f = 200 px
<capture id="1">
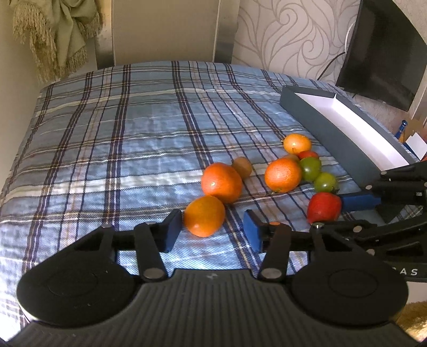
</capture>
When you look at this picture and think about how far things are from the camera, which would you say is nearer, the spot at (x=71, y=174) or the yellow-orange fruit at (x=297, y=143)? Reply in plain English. Between the spot at (x=71, y=174) and the yellow-orange fruit at (x=297, y=143), the one closer to the camera is the spot at (x=71, y=174).
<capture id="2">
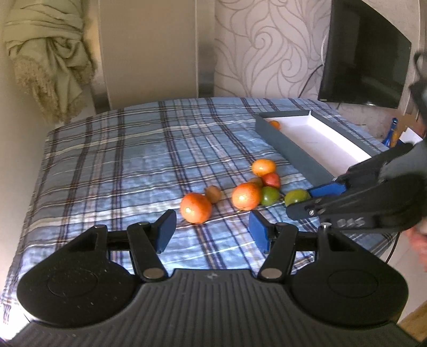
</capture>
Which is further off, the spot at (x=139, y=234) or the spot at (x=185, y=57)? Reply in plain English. Depth comparison of the spot at (x=139, y=234) and the spot at (x=185, y=57): the farther is the spot at (x=185, y=57).
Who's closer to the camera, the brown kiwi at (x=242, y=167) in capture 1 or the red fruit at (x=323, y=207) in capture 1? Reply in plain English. Looking at the brown kiwi at (x=242, y=167) in capture 1 and the red fruit at (x=323, y=207) in capture 1, what sits nearer the lens is the red fruit.
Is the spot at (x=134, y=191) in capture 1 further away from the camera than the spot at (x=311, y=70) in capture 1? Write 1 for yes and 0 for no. 0
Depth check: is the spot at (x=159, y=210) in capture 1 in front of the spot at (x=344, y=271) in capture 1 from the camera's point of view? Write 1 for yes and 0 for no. 0
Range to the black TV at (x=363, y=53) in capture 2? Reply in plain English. In camera coordinates, the black TV at (x=363, y=53) in capture 2 has a depth of 61.6 centimeters.
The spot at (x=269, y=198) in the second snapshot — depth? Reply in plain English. The camera depth at the spot at (x=269, y=198) in the second snapshot is 25.9 centimeters.
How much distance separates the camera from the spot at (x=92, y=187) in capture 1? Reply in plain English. The distance from the camera to the spot at (x=92, y=187) in capture 1 is 18.5 centimeters.
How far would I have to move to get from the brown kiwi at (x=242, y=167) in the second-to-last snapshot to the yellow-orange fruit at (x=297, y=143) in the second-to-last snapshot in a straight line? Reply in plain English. The distance of the brown kiwi at (x=242, y=167) in the second-to-last snapshot from the yellow-orange fruit at (x=297, y=143) in the second-to-last snapshot is about 9.3 centimeters.
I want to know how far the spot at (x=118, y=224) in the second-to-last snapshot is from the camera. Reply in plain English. The spot at (x=118, y=224) in the second-to-last snapshot appears at a camera distance of 15.8 centimeters.
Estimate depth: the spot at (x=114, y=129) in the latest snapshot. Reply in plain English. The camera is separated from the spot at (x=114, y=129) in the latest snapshot by 43.4 centimeters.
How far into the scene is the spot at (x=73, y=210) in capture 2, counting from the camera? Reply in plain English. The spot at (x=73, y=210) in capture 2 has a depth from the camera of 24.8 centimeters.
